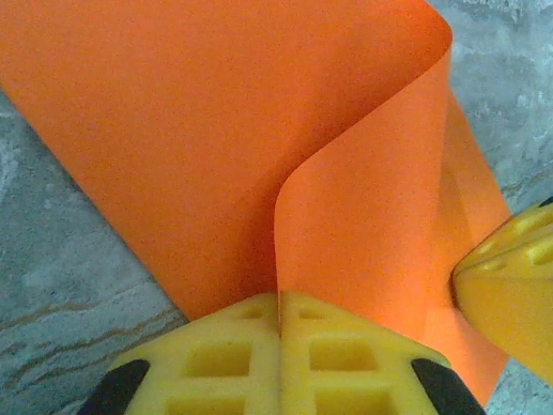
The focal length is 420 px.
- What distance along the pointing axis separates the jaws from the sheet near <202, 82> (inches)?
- 0.7 inches.
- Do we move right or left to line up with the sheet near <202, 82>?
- Left.
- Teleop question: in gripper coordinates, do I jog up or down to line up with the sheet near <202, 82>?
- Up.
